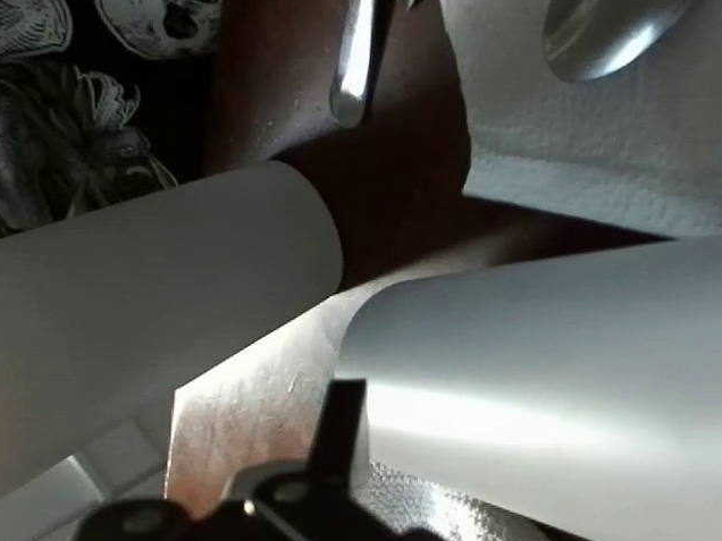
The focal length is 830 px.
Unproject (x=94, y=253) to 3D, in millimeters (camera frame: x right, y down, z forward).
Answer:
(-97, -6, 318)

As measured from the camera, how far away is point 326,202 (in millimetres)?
374

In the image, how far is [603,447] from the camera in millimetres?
178

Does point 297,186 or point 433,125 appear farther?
point 297,186

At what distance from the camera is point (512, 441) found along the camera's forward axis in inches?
8.02

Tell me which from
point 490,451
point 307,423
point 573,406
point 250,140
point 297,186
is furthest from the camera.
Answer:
point 307,423

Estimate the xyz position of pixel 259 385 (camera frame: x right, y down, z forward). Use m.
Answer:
(-0.060, 0.069, 0.505)

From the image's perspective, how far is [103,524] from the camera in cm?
10.9

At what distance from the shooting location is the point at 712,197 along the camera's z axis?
224 millimetres

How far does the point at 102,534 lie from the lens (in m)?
0.107

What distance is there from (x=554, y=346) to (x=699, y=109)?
0.078m

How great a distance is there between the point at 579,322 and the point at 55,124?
322 millimetres

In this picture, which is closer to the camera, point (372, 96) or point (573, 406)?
point (573, 406)

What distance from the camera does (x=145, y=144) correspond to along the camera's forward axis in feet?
1.455

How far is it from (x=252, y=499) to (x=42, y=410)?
0.201m

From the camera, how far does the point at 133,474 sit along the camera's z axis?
133.2cm

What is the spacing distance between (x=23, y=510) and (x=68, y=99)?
1.033 metres

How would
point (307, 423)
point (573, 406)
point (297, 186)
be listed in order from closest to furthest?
point (573, 406), point (297, 186), point (307, 423)

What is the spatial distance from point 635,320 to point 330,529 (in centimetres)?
10.1

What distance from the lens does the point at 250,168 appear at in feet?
1.250

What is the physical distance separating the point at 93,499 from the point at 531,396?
124.4cm

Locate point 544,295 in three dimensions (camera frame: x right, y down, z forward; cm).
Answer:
(4.8, 0.6, 21.2)

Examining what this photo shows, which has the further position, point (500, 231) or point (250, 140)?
point (250, 140)
